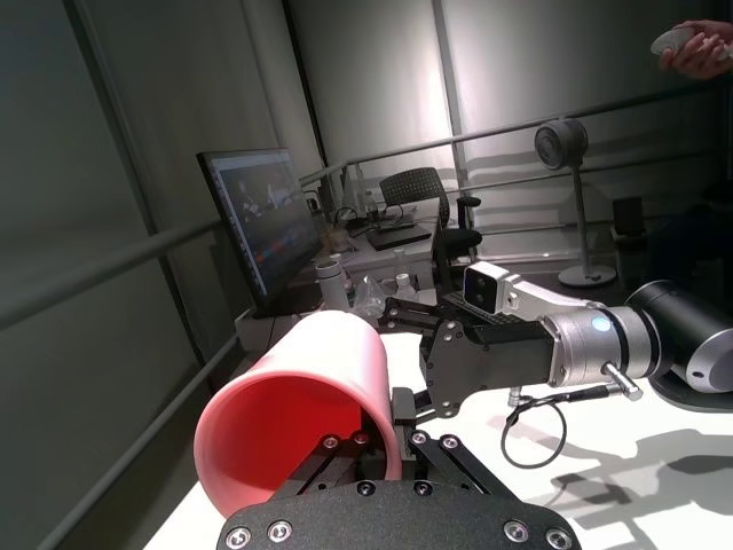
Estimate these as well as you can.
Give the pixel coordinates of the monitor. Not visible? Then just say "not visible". (258,224)
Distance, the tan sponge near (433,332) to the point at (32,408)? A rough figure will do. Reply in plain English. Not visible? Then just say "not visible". not visible
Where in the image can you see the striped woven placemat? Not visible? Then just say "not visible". not visible
